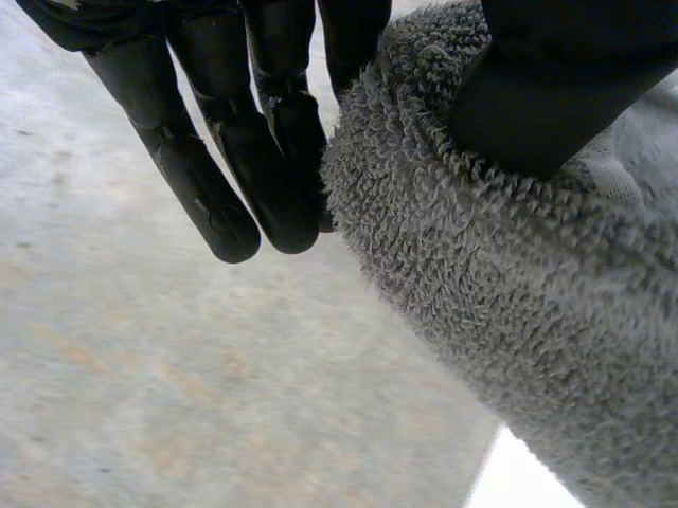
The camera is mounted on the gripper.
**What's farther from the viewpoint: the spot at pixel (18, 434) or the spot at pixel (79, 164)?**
The spot at pixel (79, 164)

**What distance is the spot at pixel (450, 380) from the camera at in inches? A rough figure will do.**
26 in

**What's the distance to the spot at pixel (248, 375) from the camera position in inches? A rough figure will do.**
23 in

